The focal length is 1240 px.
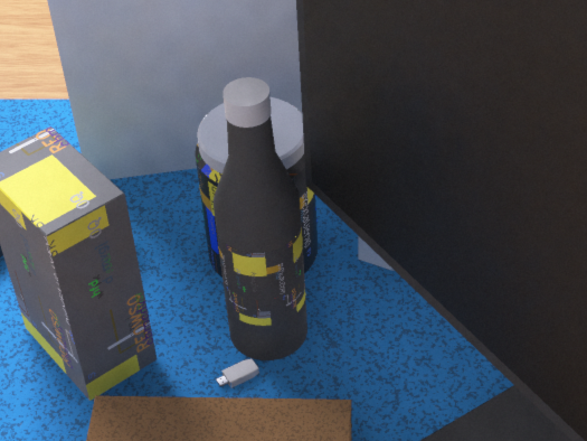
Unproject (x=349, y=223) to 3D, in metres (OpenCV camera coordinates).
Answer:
(0.040, 0.002, 0.882)

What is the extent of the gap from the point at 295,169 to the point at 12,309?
0.853 feet

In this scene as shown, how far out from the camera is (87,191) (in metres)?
0.821

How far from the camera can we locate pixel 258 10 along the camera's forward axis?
3.254 ft

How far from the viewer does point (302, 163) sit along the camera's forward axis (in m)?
0.917

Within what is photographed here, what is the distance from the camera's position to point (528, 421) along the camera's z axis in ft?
2.847

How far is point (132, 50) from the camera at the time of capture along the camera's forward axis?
1.001 m

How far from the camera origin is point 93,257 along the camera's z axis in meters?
0.831

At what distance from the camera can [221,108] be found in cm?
94.1

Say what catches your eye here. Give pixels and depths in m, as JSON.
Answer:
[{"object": "bottle", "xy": [259, 231], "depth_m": 0.838}]

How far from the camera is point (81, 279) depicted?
2.737 ft

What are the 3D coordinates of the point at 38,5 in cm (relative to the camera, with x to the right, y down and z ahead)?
(-26.7, -22.6, 129.5)

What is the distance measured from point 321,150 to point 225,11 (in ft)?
0.597

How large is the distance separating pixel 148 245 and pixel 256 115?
271 millimetres
